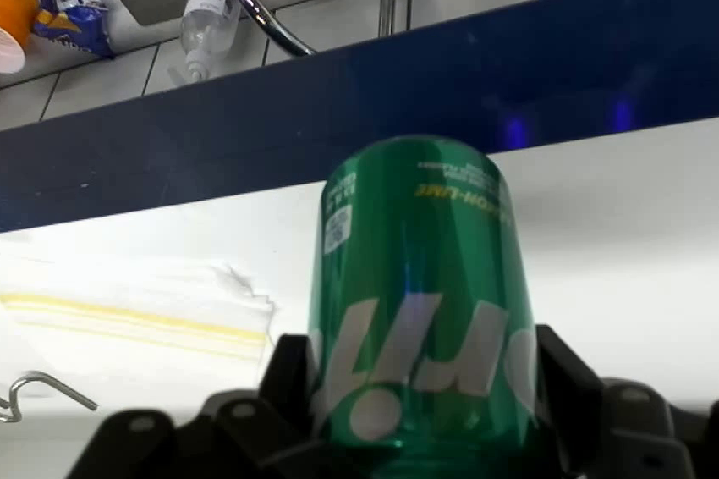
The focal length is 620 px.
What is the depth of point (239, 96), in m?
0.274
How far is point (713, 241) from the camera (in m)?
0.232
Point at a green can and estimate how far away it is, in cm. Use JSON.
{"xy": [421, 315], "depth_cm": 13.1}
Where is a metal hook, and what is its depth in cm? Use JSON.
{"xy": [34, 376], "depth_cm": 44.2}
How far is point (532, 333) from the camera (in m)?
0.142
